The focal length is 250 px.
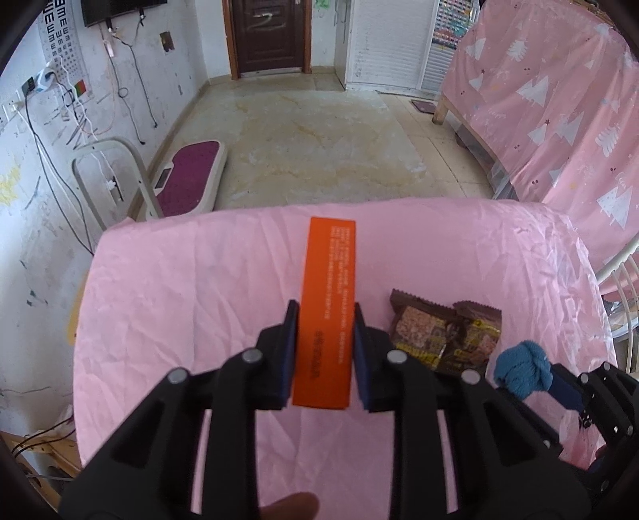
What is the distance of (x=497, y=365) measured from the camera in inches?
3.96

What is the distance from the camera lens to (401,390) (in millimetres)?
64

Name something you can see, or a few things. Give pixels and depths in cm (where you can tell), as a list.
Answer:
- long orange box [328, 295]: 10.4 cm
- pink-covered table [179, 287]: 15.1 cm
- pink-draped bed [559, 120]
- purple floor scale [185, 178]: 108.0 cm

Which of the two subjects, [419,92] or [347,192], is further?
[419,92]

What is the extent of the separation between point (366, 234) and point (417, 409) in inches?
5.47

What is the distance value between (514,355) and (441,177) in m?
1.493

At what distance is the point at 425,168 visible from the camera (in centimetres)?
137.9

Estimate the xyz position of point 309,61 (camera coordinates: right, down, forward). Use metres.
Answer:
(-0.151, -2.082, 2.090)

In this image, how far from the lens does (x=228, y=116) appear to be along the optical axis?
1.642m

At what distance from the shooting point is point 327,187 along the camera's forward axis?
1247 millimetres

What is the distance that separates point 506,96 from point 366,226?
1576 mm

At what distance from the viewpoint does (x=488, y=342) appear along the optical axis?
0.409 ft

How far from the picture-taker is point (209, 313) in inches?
5.68

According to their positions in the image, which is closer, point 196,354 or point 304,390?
point 304,390

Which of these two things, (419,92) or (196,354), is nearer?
(196,354)

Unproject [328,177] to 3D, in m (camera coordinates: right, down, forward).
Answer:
(0.026, -0.406, 1.285)

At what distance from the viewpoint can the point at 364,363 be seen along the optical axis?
0.078 meters

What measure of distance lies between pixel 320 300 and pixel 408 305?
6.7 cm
